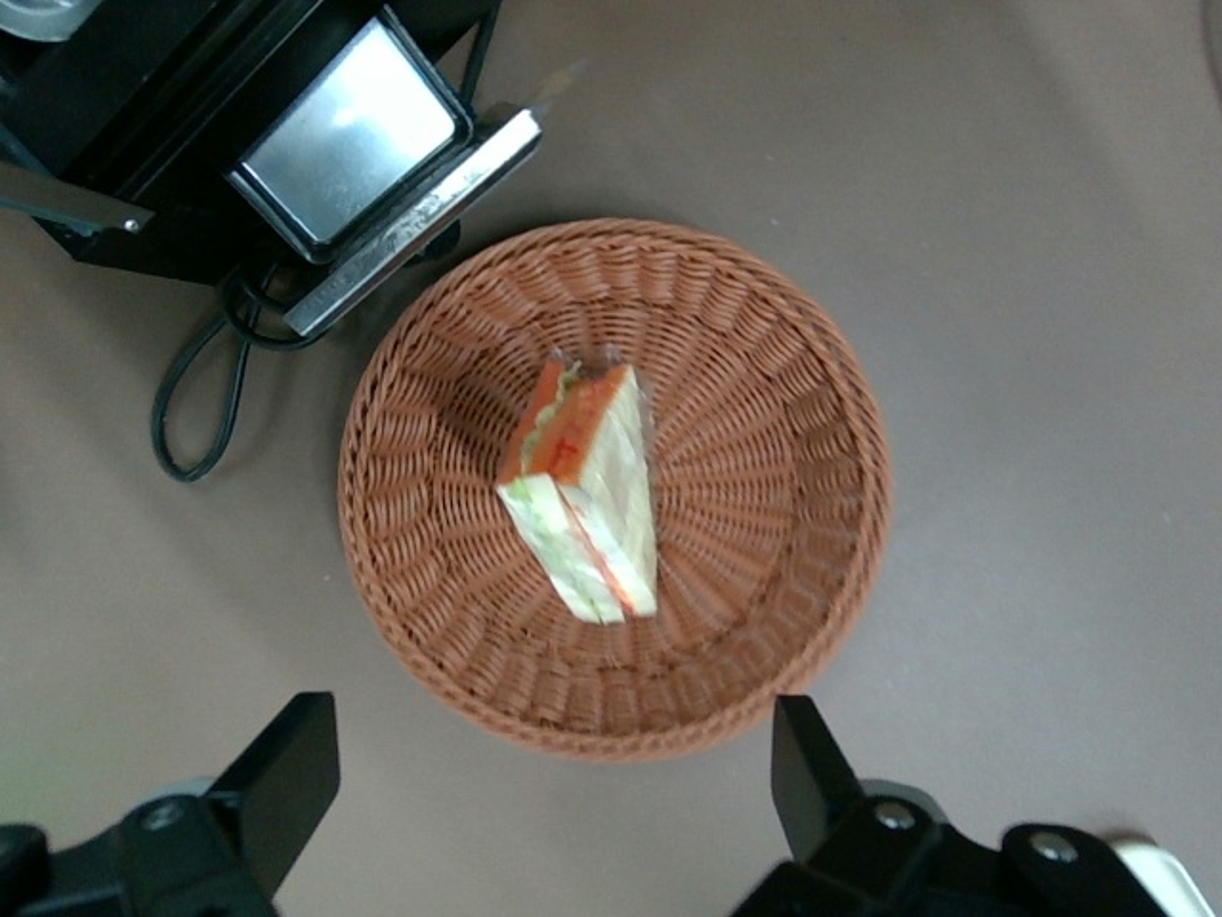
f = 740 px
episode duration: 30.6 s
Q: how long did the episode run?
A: The episode ran for 30.6 s.
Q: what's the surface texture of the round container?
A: It has a woven wicker texture with a braided rim.
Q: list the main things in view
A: sandwich, wicker basket, black device with a cord, gripper jaws
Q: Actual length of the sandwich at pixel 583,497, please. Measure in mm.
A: 151mm.
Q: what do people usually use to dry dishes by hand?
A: a dish towel
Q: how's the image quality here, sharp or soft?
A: a bit soft and grainy
